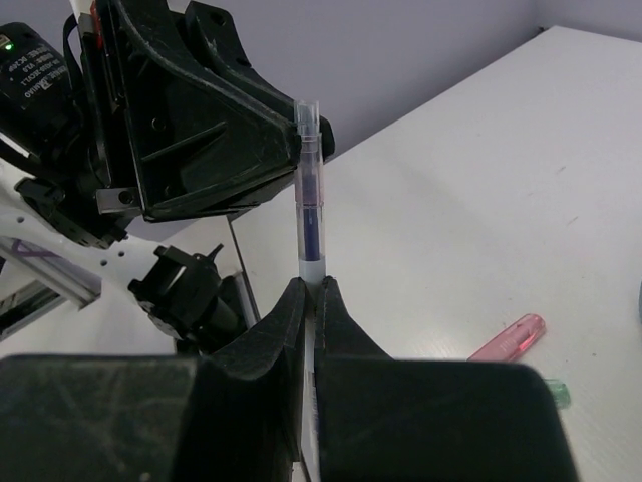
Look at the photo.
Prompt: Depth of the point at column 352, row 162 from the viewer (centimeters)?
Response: approximately 68.2 cm

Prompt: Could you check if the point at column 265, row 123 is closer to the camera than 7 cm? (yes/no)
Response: no

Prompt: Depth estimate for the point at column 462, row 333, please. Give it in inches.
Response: approximately 15.8 in

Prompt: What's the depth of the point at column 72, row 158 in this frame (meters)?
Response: approximately 0.240 m

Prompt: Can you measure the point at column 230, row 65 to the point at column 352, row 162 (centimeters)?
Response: approximately 52.1 cm

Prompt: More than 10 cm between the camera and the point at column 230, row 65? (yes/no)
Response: yes

